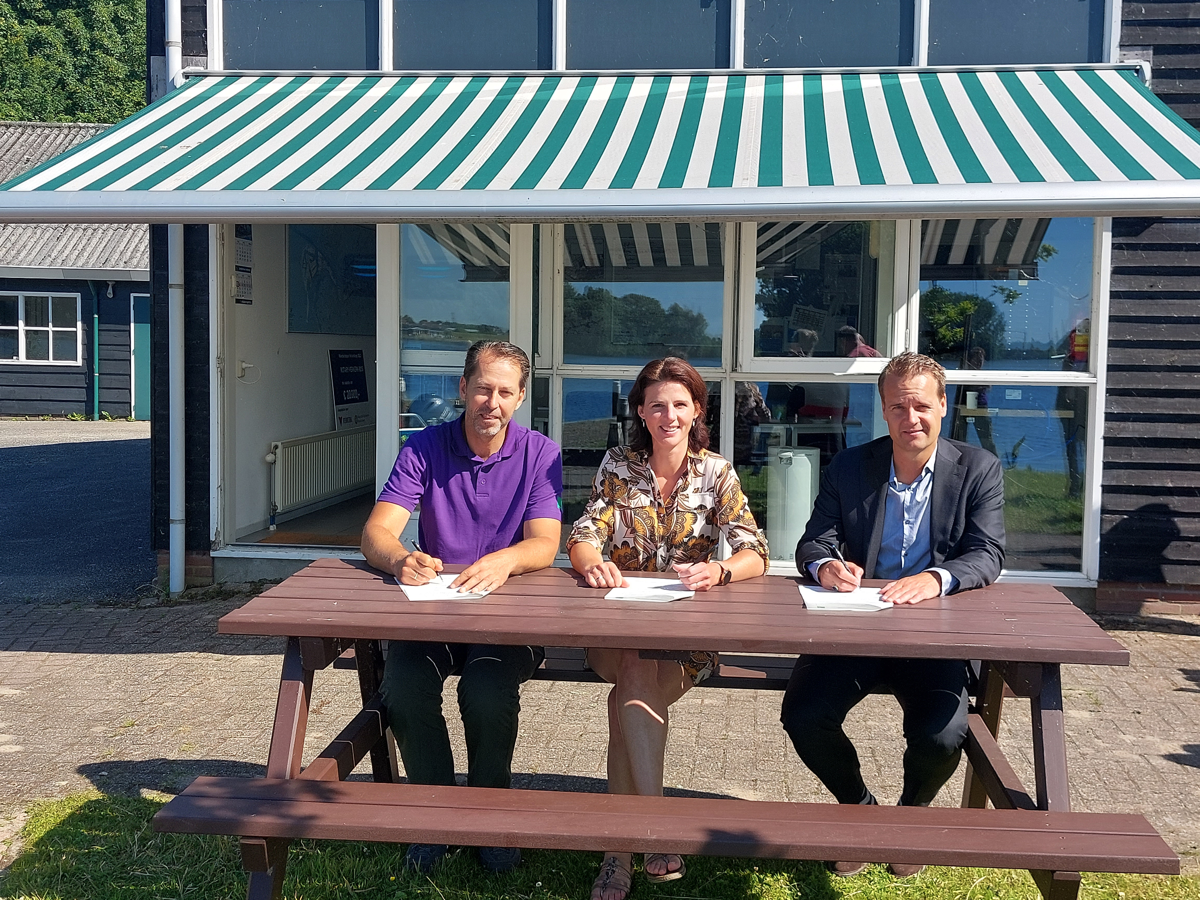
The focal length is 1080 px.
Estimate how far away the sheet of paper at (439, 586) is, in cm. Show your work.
Endpoints: (404, 593), (489, 591)
True size ~ 24.4 cm
Apparent size = sqrt((489 - 404)**2 + (593 - 591)**2) = 85 px
Distance from the camera = focal length * true size / apparent size = 1080 * 24.4 / 85 = 310.0 cm
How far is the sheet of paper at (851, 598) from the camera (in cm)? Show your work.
Endpoints: (803, 600), (893, 602)
True size ~ 25.2 cm
Apparent size = sqrt((893 - 803)**2 + (602 - 600)**2) = 90 px
Distance from the camera = focal length * true size / apparent size = 1080 * 25.2 / 90 = 302.4 cm
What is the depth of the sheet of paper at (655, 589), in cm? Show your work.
Endpoints: (609, 590), (693, 594)
True size ~ 24.2 cm
Apparent size = sqrt((693 - 609)**2 + (594 - 590)**2) = 84 px
Distance from the camera = focal length * true size / apparent size = 1080 * 24.2 / 84 = 311.1 cm
